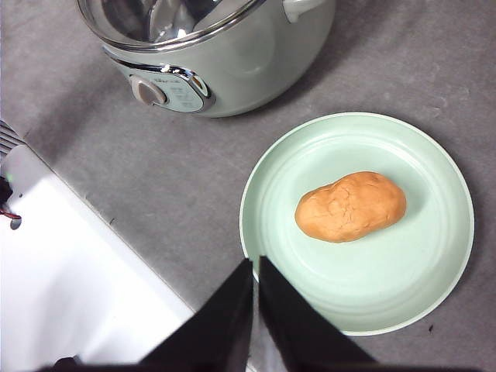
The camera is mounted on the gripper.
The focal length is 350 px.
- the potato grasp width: 5 centimeters.
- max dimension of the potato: 9 centimeters.
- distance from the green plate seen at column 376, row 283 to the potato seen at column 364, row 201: 8 centimeters.
